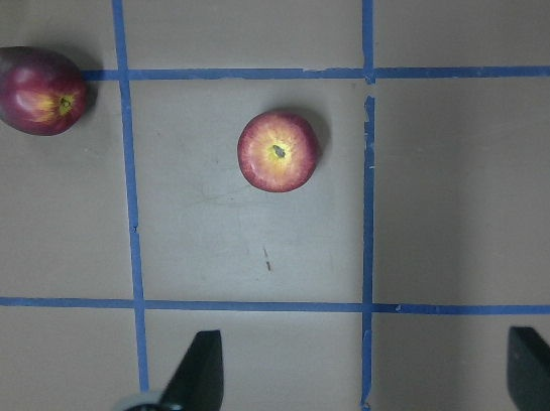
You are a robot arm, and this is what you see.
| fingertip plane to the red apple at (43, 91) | 274mm |
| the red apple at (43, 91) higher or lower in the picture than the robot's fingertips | higher |
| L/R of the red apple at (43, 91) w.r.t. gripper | left |
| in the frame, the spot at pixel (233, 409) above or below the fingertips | below |
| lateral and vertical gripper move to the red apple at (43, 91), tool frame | 268mm to the left, 102mm up |
